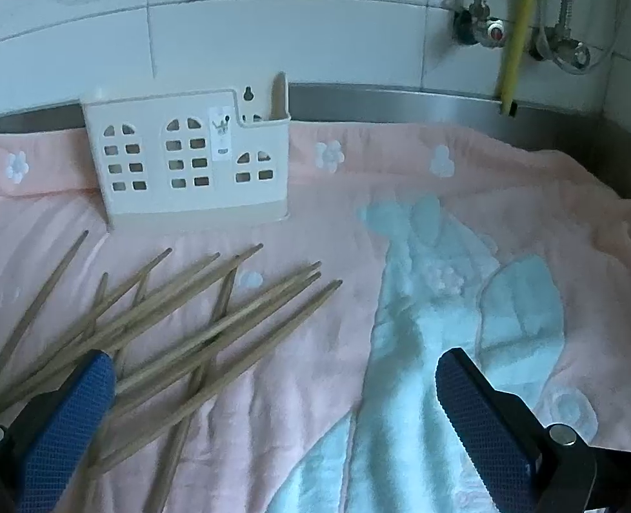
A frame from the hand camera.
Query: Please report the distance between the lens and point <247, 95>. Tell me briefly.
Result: Its depth is about 15 in.
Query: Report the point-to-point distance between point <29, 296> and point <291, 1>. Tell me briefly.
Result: That's roughly 16 in.
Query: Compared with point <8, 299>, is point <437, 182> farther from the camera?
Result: yes
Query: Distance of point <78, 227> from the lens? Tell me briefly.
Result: It's about 15 in away.
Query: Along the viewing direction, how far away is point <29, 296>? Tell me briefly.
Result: Looks like 11 in.
